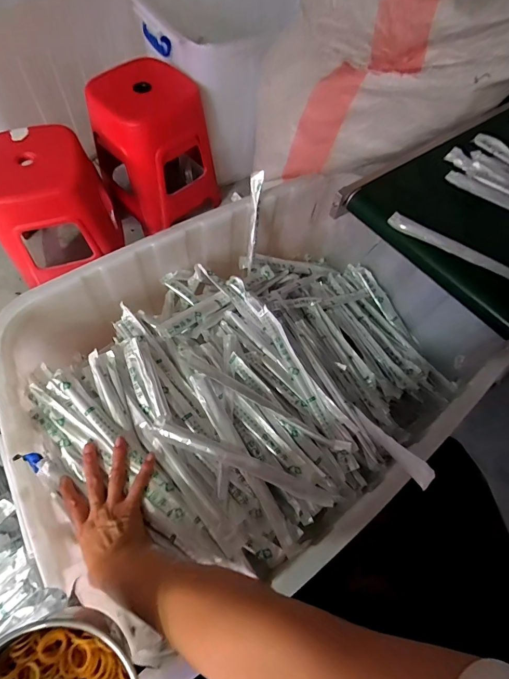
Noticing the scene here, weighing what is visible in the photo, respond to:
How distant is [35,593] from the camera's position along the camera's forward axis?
0.392 m

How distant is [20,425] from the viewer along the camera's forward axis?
1.390 feet

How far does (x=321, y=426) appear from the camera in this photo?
1.732 ft

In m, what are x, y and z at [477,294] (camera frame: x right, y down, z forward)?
(0.317, -0.062, 0.518)

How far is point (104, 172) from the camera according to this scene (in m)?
1.037

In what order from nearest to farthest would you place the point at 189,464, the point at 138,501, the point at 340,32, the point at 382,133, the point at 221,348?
the point at 138,501, the point at 189,464, the point at 221,348, the point at 340,32, the point at 382,133

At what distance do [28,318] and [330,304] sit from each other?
0.554 meters

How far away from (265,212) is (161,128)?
1.469ft

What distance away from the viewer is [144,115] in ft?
2.767

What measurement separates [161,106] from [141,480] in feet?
2.898

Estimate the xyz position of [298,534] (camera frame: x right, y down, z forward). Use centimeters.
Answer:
(5.5, 25.1, 43.6)

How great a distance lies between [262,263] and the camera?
0.727 meters

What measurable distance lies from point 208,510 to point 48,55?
123.0 cm

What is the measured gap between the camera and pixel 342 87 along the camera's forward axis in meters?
0.714

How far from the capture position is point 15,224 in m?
0.782

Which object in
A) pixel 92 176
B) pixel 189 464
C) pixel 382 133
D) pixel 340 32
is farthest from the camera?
pixel 92 176

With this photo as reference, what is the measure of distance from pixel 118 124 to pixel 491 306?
89.4 cm

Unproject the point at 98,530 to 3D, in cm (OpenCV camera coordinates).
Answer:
(-17.3, 21.3, 36.3)

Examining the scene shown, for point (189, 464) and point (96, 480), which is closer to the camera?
point (96, 480)

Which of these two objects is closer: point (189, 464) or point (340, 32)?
point (189, 464)

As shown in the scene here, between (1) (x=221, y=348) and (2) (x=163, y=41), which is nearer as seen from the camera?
(1) (x=221, y=348)

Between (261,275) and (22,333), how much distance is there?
0.428 meters

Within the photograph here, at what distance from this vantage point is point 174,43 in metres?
0.895
